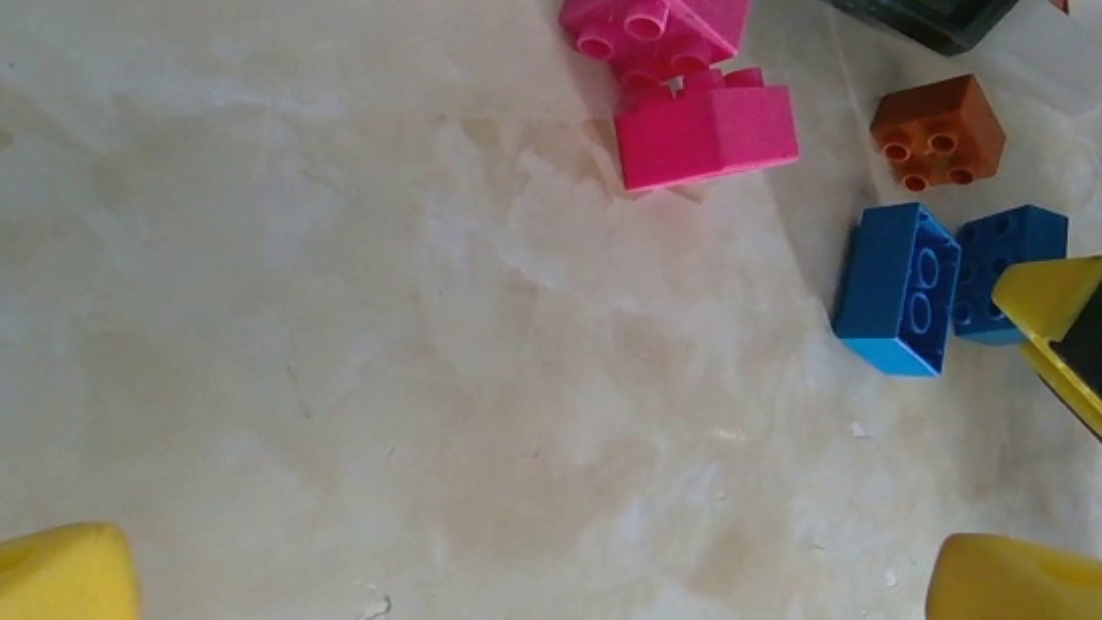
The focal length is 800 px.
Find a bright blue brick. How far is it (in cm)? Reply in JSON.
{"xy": [900, 268], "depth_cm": 24.9}
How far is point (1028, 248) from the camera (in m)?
0.29
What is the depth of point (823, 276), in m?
0.26
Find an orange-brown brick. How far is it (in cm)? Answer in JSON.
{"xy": [936, 132], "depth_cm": 26.5}
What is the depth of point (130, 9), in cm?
13.6
